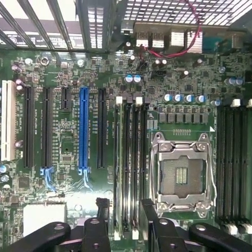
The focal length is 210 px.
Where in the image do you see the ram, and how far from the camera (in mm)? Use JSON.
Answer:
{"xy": [117, 174], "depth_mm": 241}

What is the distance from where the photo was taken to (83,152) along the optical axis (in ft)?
0.758

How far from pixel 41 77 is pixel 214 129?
0.216 metres

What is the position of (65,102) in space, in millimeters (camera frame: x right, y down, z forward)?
(-66, -26, 226)

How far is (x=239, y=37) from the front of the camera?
239mm

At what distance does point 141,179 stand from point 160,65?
136 millimetres

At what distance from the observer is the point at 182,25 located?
218 millimetres

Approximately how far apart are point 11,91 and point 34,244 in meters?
0.183

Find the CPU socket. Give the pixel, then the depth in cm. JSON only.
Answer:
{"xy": [181, 175], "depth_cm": 24.9}

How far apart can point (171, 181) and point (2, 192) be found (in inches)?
7.68

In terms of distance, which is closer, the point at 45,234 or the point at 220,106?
the point at 45,234

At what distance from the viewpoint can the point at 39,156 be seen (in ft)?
0.758

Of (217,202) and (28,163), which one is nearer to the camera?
(28,163)

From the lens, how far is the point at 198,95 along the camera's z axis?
0.256 metres

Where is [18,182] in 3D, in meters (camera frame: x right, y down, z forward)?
(-0.123, 0.065, 0.227)

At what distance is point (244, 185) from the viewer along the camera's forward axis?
0.848ft

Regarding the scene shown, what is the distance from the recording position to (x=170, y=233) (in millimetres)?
90

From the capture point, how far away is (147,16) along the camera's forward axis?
0.201 meters

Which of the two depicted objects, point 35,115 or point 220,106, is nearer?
point 35,115
